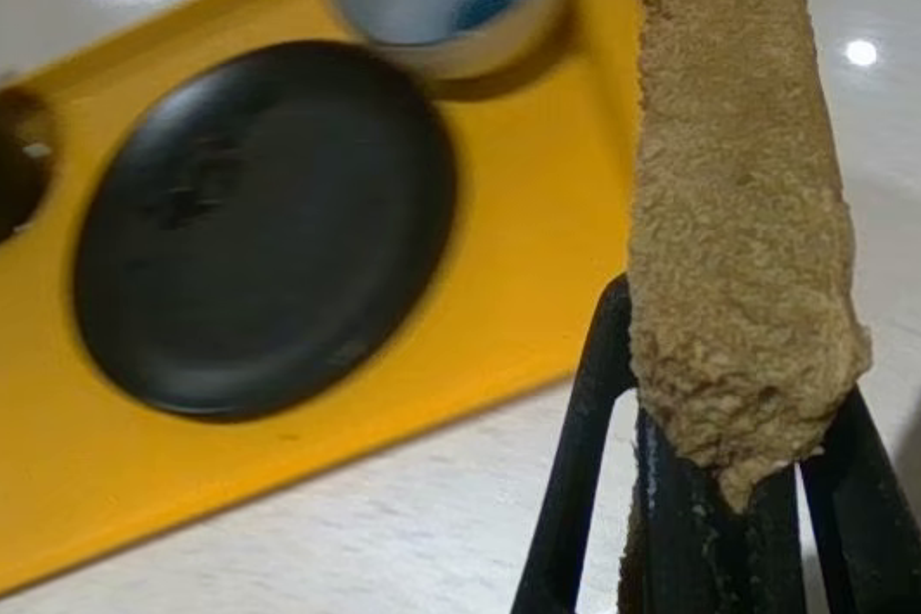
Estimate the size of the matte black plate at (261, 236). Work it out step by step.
Actual span ≈ 19.4 cm
Opposite edges: (160, 406), (371, 55)
Span in the image = sqrt((371 - 160)^2 + (406 - 55)^2) = 410 px
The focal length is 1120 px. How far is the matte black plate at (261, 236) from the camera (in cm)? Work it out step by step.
Distance from the camera = focal length * actual span / span in the image = 1120 * 19.4 / 410 = 53.0 cm
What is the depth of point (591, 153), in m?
0.51
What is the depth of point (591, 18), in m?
0.51
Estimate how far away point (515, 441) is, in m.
0.46
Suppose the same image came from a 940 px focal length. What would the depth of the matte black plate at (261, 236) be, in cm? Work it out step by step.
Distance from the camera = focal length * actual span / span in the image = 940 * 19.4 / 410 = 44.5 cm
